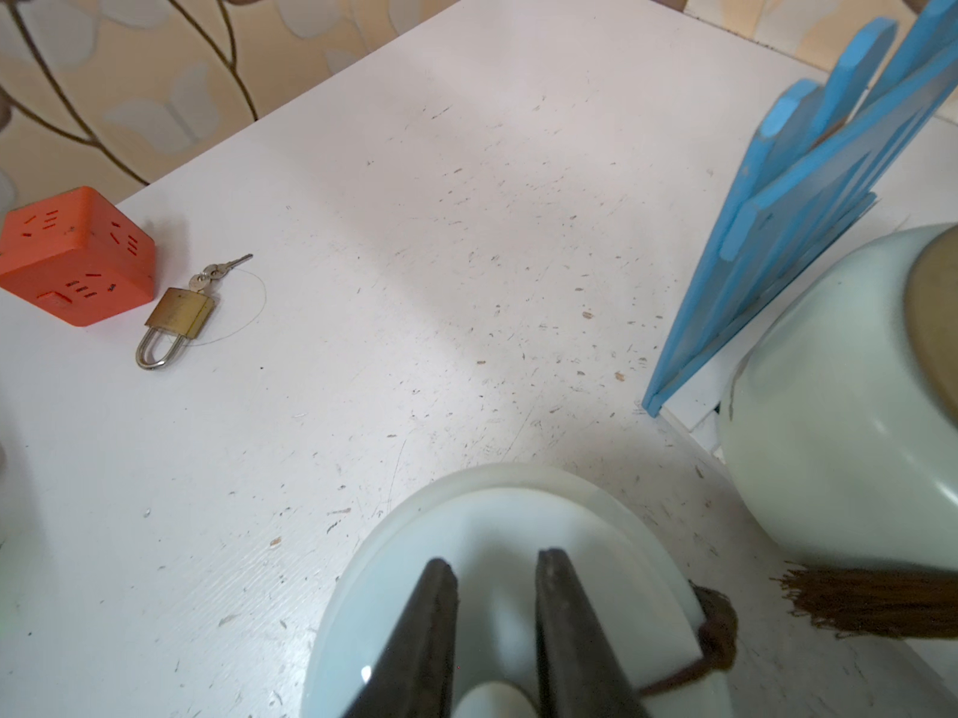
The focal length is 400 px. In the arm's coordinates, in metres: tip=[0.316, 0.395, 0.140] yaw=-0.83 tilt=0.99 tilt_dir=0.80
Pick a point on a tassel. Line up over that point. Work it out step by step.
Tassel: at (893, 604)
Where the gripper would land: (494, 581)
Gap right in the image: about 0.123 m
Gap up in the image: about -0.004 m
Image right, in the arm's axes = (cos(yaw), sin(yaw)) = (cos(-0.83), sin(-0.83)) = (0.675, -0.738)
Image up, in the arm's axes = (-sin(yaw), cos(yaw)) = (0.738, 0.675)
Move = gap right * image right + gap up * image up = 0.123 * (0.675, -0.738) + (-0.004) * (0.738, 0.675) = (0.080, -0.093) m
Goal = tip + move = (0.316, 0.395) + (0.080, -0.093) = (0.396, 0.302) m
Length of the move = sqrt(0.080^2 + (-0.093)^2) = 0.123 m
Lined up before moving (within 0.02 m)? 0.123 >= 0.02, so no
